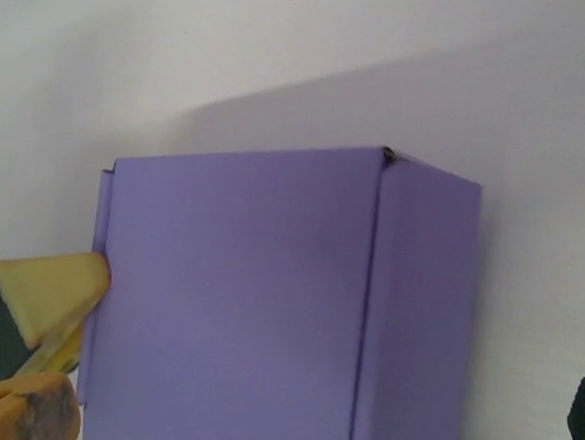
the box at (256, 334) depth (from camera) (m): 0.139
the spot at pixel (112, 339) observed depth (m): 0.203
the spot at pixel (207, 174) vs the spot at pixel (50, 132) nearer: spot at pixel (207, 174)
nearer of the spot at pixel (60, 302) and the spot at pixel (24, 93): spot at pixel (60, 302)
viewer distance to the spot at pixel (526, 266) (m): 0.135
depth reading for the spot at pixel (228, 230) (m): 0.152
